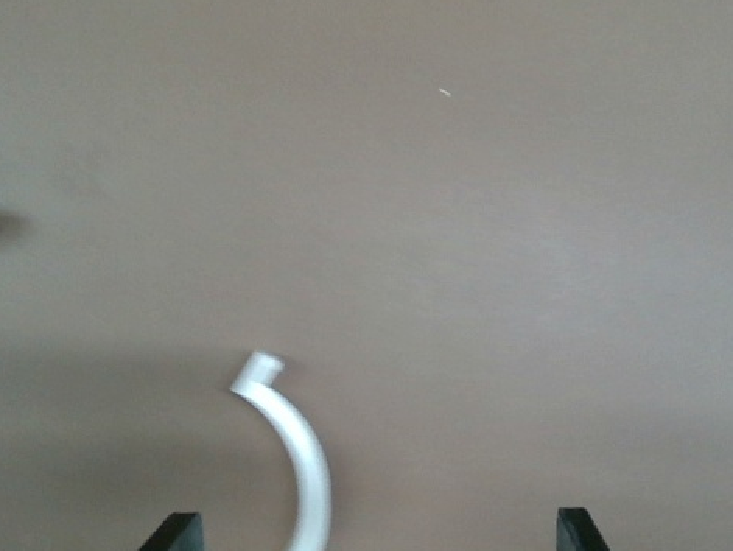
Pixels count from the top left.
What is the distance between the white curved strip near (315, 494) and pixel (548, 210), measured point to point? Estimated: 22.5 centimetres.
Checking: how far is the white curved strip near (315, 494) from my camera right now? I'd say 34.6 centimetres.
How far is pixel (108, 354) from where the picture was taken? The depth is 35.5 centimetres.
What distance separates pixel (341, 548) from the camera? It's about 36.1 centimetres away.
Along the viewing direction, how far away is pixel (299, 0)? The camera is 37.4 centimetres from pixel (299, 0).
